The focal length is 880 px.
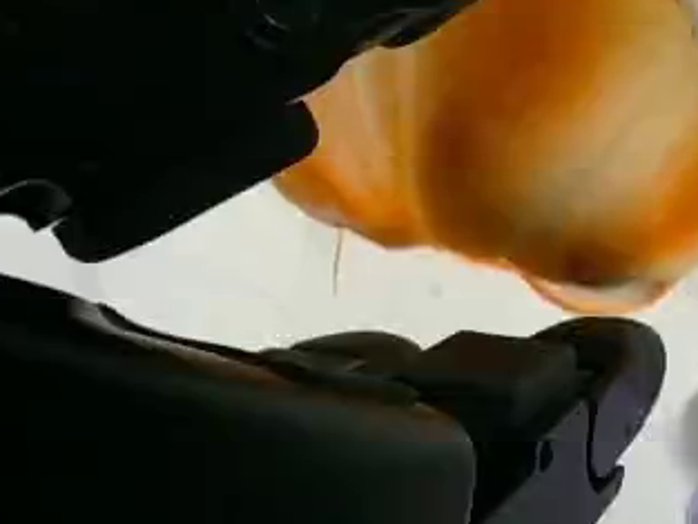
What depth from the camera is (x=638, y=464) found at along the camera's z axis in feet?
1.008

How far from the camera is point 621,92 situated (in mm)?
149

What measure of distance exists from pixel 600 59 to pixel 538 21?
1.3 cm

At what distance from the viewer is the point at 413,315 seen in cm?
27.7

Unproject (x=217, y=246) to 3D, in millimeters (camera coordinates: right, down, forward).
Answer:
(-40, -5, 284)

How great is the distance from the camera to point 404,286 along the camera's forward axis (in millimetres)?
265

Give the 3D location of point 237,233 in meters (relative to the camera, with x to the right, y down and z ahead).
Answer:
(-0.033, -0.009, 0.274)

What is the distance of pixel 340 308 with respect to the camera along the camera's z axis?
289 mm

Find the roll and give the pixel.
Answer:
[547,128]

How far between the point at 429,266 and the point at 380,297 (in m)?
0.028

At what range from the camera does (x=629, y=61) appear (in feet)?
0.485

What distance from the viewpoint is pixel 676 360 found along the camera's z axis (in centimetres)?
24.4

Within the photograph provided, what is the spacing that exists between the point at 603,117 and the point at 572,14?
0.062 feet

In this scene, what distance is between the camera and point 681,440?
282 mm
